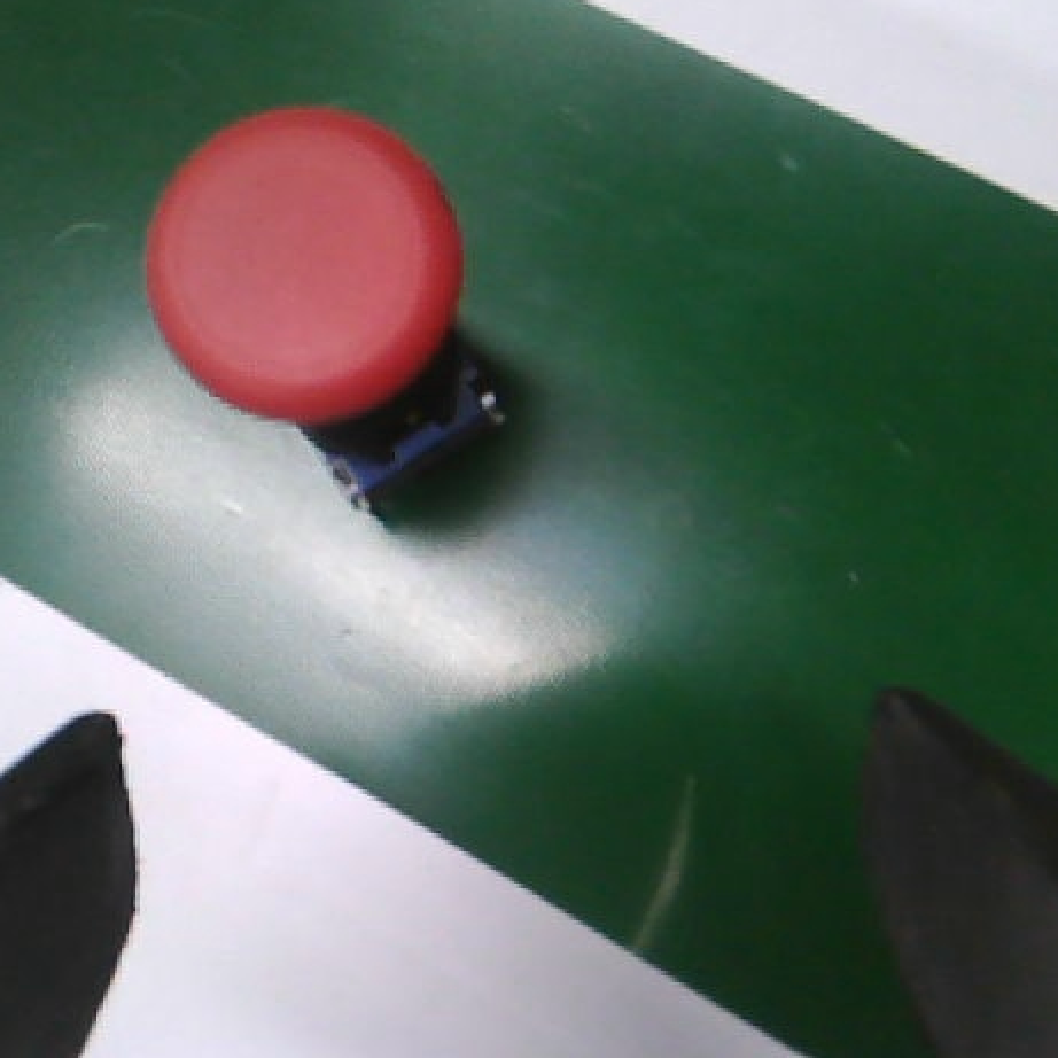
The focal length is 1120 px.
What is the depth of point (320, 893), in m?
0.255
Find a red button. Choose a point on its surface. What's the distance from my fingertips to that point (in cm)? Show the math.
Where the fingertips would meet: at (510, 788), depth ≈ 11.7 cm
Red button: at (304, 237), depth ≈ 13.0 cm
Ahead = object depth − fingertip depth = 13.0 − 11.7 = 1.3 cm
Right of the fingertips ≈ -2.4 cm
Down from the fingertips ≈ -6.0 cm
Total distance = √(ahead² + right² + down²) = √(1.3² + (-2.4)² + (-6.0)²) = 6.6 cm
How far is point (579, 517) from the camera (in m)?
0.197
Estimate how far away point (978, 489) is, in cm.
19.3
